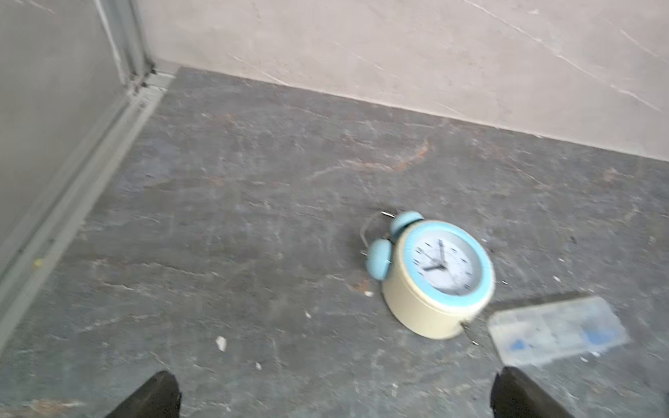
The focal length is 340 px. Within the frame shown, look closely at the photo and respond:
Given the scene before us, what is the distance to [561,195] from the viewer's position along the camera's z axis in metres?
0.430

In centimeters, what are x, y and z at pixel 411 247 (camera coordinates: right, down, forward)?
(6.4, 2.9, 28.5)

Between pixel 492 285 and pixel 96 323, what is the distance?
1.023ft

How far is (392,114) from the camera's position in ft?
1.534

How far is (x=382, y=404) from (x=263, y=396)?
0.090 m

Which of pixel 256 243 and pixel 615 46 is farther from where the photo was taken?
pixel 615 46

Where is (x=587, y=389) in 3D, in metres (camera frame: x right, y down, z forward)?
(0.217, 0.145, 0.295)

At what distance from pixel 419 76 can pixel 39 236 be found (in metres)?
0.472

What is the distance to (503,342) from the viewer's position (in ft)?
0.965

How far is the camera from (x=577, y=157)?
0.480 m

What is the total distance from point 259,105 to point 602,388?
44.8 cm

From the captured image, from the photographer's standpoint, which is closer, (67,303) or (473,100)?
(67,303)

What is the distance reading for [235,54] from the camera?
46.4 cm

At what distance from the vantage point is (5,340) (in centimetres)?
25.1

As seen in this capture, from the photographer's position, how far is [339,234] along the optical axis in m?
0.345

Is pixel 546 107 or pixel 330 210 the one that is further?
pixel 546 107

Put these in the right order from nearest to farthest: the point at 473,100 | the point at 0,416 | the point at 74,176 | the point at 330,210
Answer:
the point at 0,416 < the point at 330,210 < the point at 74,176 < the point at 473,100

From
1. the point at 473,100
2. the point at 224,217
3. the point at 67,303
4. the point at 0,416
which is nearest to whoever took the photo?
the point at 0,416

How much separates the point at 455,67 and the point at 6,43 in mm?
482

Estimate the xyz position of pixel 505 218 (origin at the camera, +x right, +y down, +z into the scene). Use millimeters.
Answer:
(197, 10, 392)

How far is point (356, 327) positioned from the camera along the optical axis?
0.966ft

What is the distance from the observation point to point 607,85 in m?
0.456

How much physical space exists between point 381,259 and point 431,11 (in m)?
0.301
